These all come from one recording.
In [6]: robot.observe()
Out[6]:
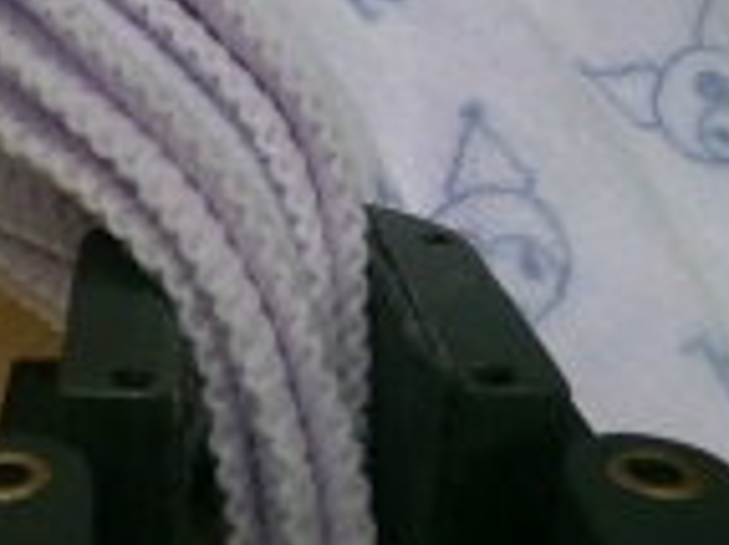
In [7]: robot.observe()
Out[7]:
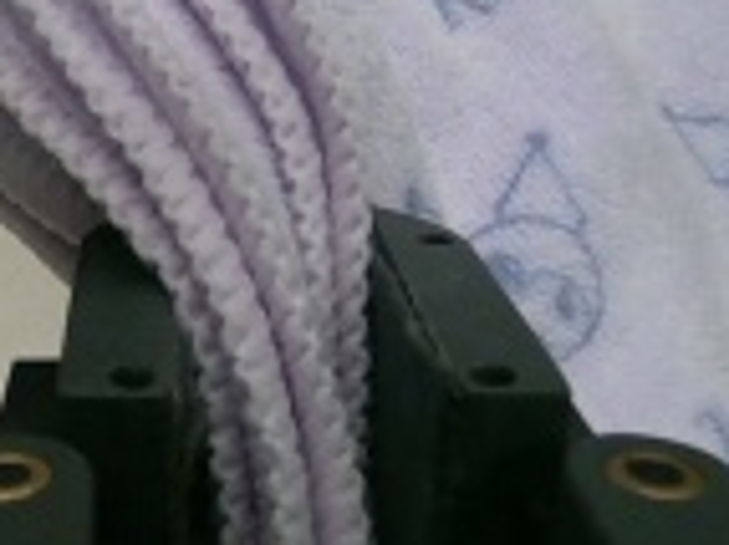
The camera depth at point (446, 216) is 110 mm.
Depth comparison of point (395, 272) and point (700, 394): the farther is point (700, 394).
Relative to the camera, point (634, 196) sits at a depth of 126 mm.
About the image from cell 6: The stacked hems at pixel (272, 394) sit 88 mm from the camera.
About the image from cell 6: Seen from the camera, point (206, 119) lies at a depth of 92 mm.
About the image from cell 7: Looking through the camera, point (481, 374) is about 80 mm away.
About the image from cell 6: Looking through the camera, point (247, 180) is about 91 mm away.
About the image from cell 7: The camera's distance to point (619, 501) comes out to 72 mm.
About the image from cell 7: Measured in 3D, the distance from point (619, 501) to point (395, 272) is 27 mm.
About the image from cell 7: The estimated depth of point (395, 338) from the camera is 88 mm.
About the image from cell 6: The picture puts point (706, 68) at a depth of 150 mm.
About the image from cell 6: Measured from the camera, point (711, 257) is 135 mm away.
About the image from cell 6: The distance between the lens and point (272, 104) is 96 mm.
